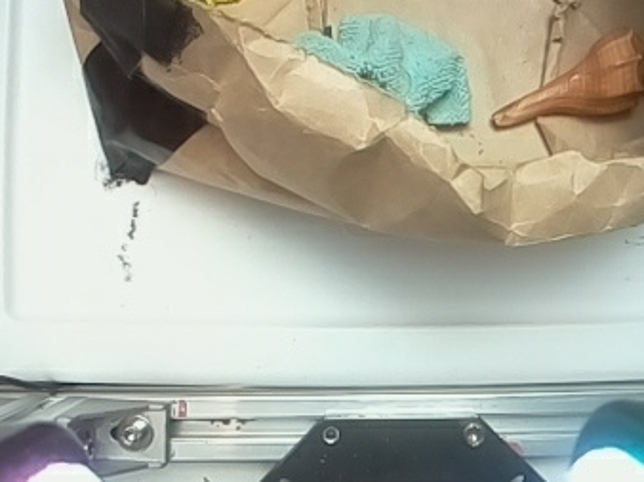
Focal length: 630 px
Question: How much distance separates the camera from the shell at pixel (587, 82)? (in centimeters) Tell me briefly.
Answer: 26.8cm or so.

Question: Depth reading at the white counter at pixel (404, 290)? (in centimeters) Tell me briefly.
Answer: Estimated at 28.5cm.

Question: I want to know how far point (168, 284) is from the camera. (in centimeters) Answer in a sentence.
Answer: I'd estimate 28.4cm.

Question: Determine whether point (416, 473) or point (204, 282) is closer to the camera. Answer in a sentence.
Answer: Pretty sure it's point (416, 473).

